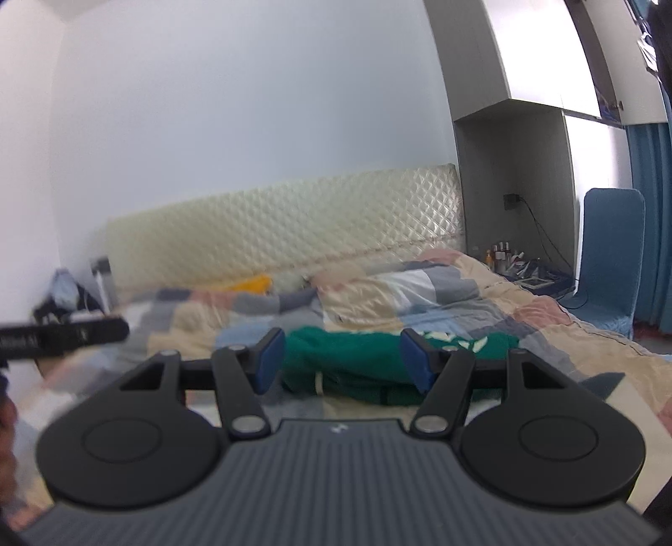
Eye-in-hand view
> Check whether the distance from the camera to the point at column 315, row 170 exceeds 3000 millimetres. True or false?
false
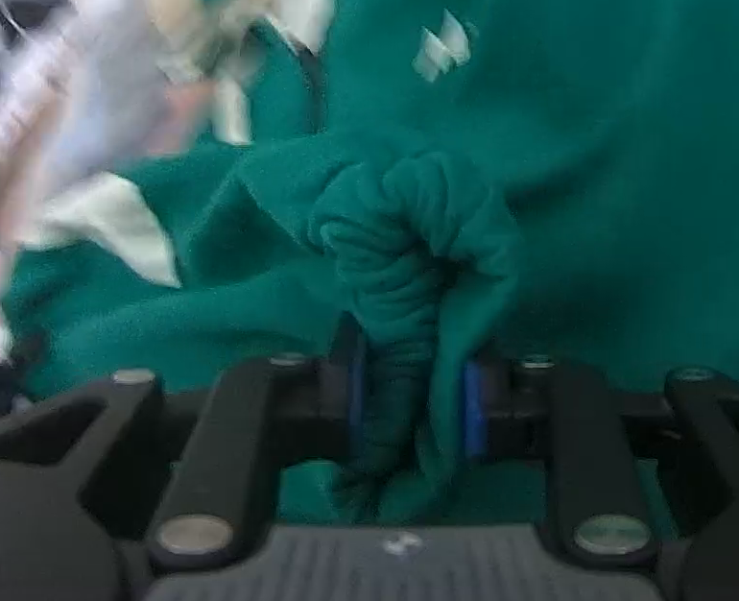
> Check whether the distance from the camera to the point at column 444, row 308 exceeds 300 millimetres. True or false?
false
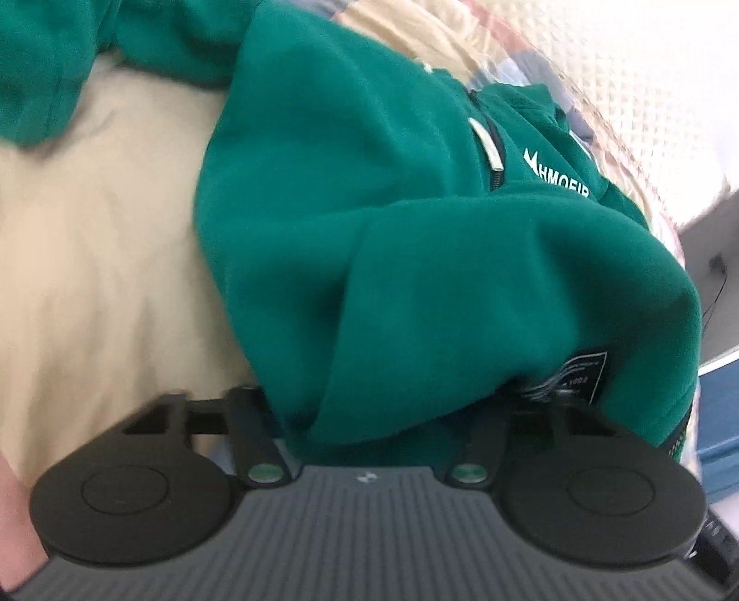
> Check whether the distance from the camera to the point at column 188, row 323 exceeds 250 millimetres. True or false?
false
